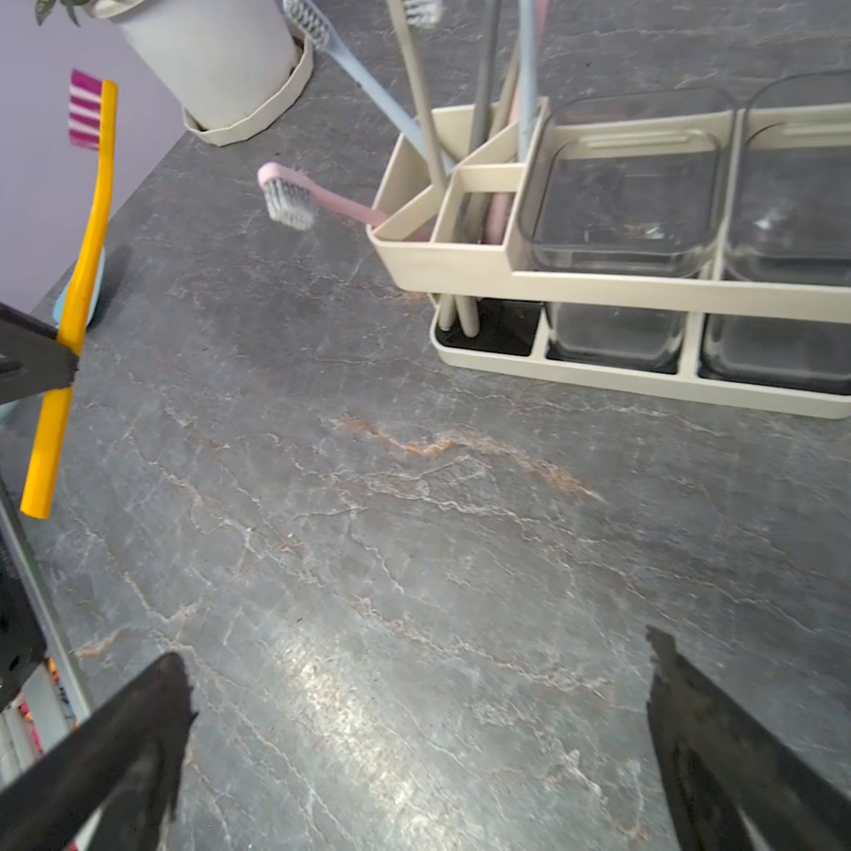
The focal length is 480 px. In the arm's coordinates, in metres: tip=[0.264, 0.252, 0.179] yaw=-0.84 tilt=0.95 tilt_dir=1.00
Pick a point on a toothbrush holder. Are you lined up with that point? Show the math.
Toothbrush holder: at (615, 288)
Where the gripper would land if lowered straight down: (533, 670)
Error right in the picture ≈ 0.058 m
Error up in the picture ≈ 0.133 m
Picture right, in the arm's axes = (cos(yaw), sin(yaw)) = (cos(-0.84), sin(-0.84)) = (0.667, -0.745)
Picture up, in the arm's axes = (-sin(yaw), cos(yaw)) = (0.745, 0.667)
Move = error right × picture right + error up × picture up = 0.058 × (0.667, -0.745) + 0.133 × (0.745, 0.667) = (0.138, 0.046) m
New position = tip + move = (0.264, 0.252) + (0.138, 0.046) = (0.402, 0.298) m
Distance to move = √(0.138² + 0.046²) = 0.145 m
Lined up (within 0.02 m)? 0.145 ≥ 0.02, so no
